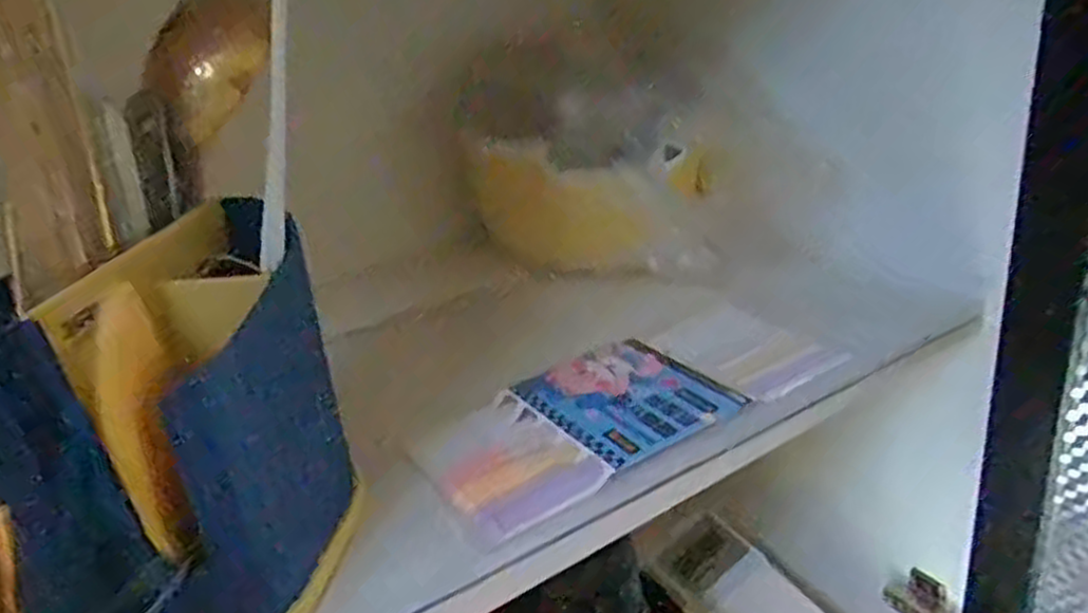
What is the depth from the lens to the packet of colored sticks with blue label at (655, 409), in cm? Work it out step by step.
Edge pixels: (447, 503), (783, 329)
True size parallel to the image plane ≈ 20.8 cm
Size in the image = √((783 − 447)² + (503 − 329)²) = 378 px
Focal length ≈ 810 px
Depth = focal length × true size / size in the image = 810 × 20.8 / 378 = 44.6 cm
